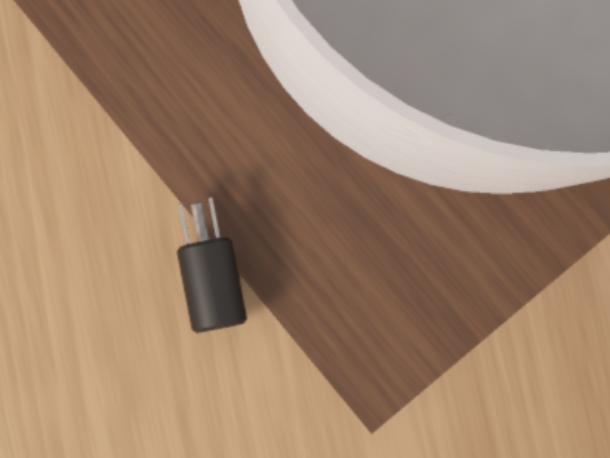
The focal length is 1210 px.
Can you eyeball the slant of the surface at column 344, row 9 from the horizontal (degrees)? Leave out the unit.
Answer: 0
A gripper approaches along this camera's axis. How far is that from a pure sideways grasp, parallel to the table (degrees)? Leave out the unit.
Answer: 85
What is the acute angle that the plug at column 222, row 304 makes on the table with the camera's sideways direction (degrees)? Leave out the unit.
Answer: 79
